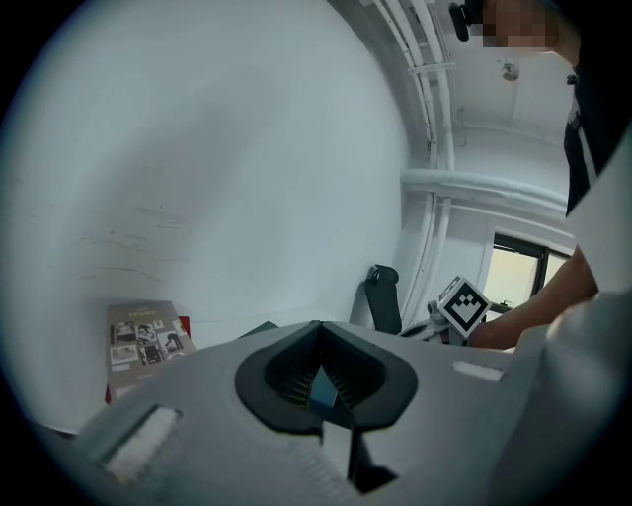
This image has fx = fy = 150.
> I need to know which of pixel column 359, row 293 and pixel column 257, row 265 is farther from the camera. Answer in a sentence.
In this photo, of pixel column 359, row 293 and pixel column 257, row 265, the more distant one is pixel column 359, row 293.
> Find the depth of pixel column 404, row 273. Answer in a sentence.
The range from the camera to pixel column 404, row 273 is 1681mm.
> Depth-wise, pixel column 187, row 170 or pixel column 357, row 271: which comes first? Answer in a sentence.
Of pixel column 187, row 170 and pixel column 357, row 271, the camera is closer to pixel column 187, row 170.
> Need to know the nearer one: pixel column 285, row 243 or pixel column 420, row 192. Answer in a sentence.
Comparing pixel column 285, row 243 and pixel column 420, row 192, the smaller distance from the camera belongs to pixel column 285, row 243.
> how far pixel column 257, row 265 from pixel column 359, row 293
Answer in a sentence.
The segment joining pixel column 257, row 265 and pixel column 359, row 293 has a length of 949mm.
